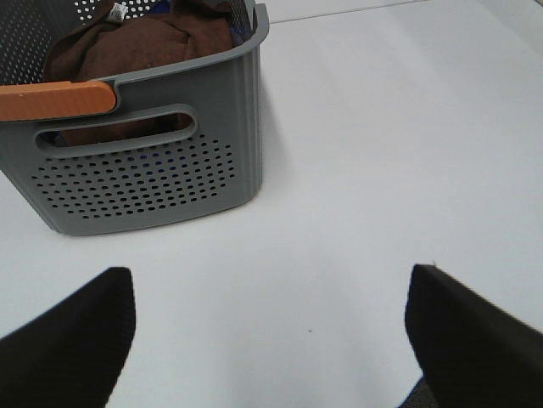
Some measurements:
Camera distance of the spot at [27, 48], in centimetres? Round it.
About 49 cm.

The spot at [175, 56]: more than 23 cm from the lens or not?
Yes

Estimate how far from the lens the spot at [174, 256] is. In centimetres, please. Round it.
Around 42 cm.

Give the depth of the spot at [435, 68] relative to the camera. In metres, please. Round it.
Maybe 0.61 m.

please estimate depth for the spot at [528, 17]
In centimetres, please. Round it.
About 70 cm.

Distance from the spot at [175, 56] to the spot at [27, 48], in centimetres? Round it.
Best guess: 21 cm.

